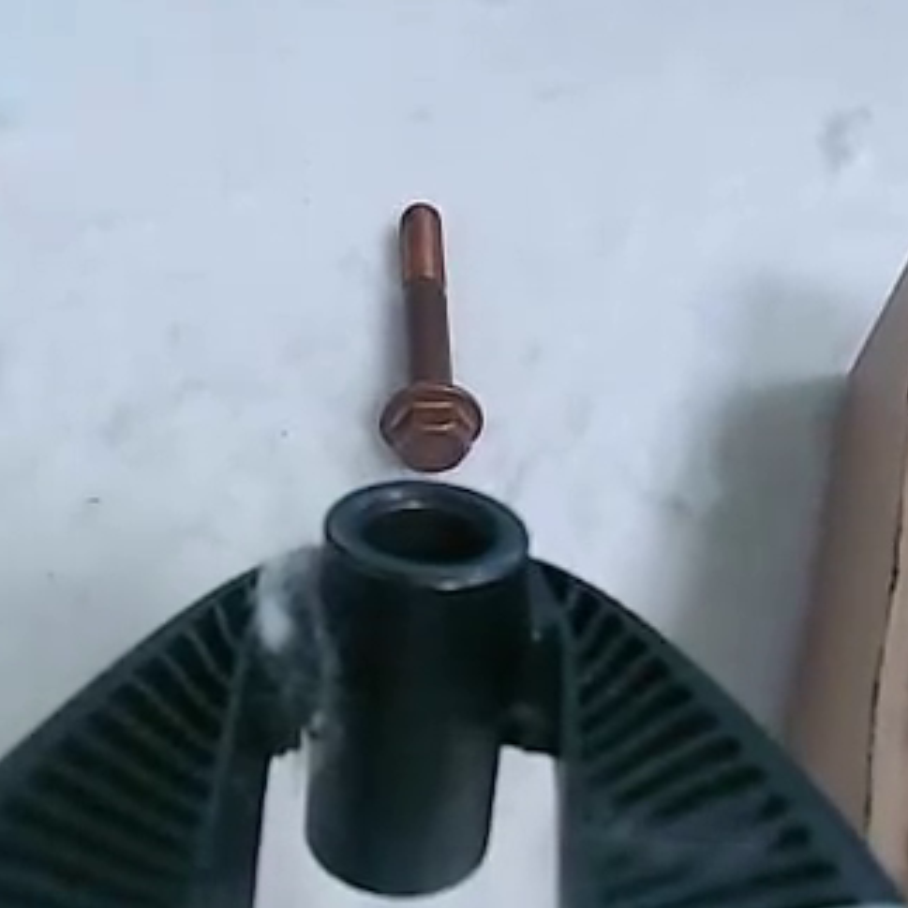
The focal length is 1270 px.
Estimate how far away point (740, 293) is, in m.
0.316
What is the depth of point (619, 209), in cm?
33.3
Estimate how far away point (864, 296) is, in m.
0.320
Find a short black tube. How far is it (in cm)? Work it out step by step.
Pixel: (414, 681)
Endpoints: (405, 895), (431, 486)
Apparent size = √((431 - 405)² + (895 - 486)²) = 410 px
Real size ≈ 4.1 cm
Depth = focal length × real size / apparent size = 1270 × 4.1 / 410 = 12.7 cm
